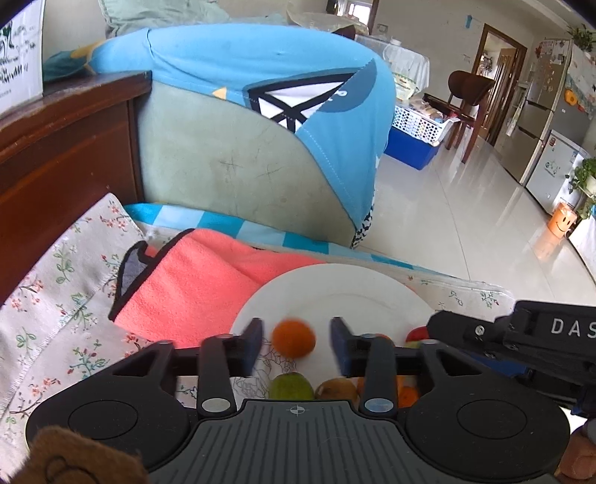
Looking through the camera, the small orange at (293, 338) is about 19.7 centimetres away.
By my estimate, the green fruit at (291, 387) is 16.3 centimetres from the camera.
In the real scene, the small orange at (293, 338) and the spot at (487, 135) are separated by 485.5 centimetres, point to point.
The scene depth at the coral-pink cloth at (194, 276) is 22.5 centimetres.
From the viewpoint of this photo, the spot at (475, 248) is 103.3 centimetres away.
The white plate at (335, 286) sits 25.4 centimetres from the camera.
